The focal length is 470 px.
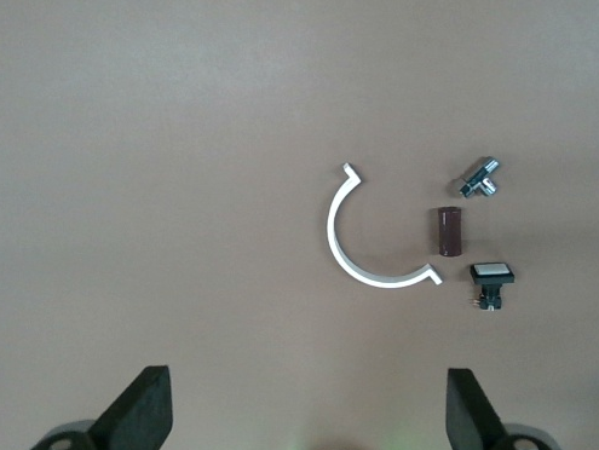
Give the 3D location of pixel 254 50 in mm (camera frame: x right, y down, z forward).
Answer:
(-55, -218, 586)

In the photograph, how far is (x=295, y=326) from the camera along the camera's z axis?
67.4cm

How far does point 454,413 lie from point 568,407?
2.136ft

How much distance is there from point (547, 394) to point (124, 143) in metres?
0.69

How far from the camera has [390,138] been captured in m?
0.59

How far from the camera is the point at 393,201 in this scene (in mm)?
611

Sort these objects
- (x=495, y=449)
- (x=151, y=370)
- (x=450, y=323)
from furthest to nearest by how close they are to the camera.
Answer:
(x=450, y=323) > (x=151, y=370) > (x=495, y=449)

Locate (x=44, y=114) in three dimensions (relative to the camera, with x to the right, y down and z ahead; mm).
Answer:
(-336, -146, 642)

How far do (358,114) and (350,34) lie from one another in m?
0.10

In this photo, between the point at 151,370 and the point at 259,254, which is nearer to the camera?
the point at 151,370

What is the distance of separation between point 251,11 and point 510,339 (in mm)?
556

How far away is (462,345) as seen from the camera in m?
0.65

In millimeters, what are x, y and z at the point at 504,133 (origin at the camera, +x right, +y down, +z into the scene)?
(258, -116, 571)

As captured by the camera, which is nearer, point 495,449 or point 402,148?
point 495,449

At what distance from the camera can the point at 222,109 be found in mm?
610

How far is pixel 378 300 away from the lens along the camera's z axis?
2.128 feet

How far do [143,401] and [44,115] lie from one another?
61.7 centimetres

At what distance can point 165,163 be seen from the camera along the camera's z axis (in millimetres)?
638

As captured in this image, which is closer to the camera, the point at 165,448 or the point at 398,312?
the point at 398,312

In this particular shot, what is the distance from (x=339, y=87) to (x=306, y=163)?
10.5 centimetres

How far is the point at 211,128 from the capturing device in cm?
61.8

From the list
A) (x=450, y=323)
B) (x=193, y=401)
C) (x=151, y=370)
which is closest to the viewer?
(x=151, y=370)

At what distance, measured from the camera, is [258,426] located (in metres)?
0.72
